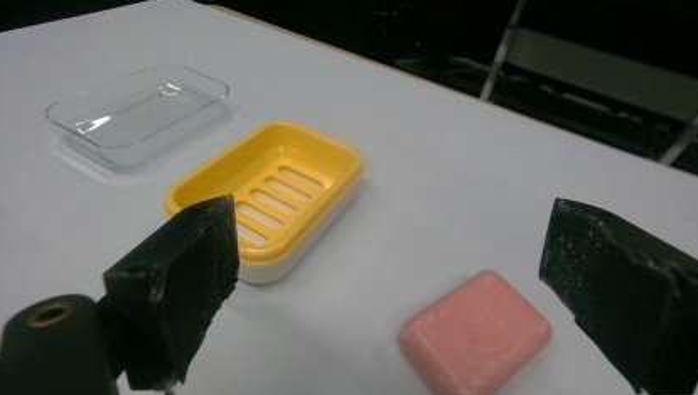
From where the camera stands, is point (590, 377) or point (241, 130) closer?
=> point (590, 377)
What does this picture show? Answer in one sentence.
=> A robot's dark gripper fingers are over a white table holding a pink bar of soap, a yellow and white soap dish, and a clear, shallow dish.
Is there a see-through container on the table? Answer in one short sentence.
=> Yes, there is a clear container on the table.
Give the depth of the pink soap bar at pixel (476, 343) relative to the camera.
=> 18.8 centimeters
What's the camera depth reading for the yellow soap dish at pixel (265, 191)?
=> 28.0 centimeters
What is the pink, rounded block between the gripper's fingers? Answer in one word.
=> Soap
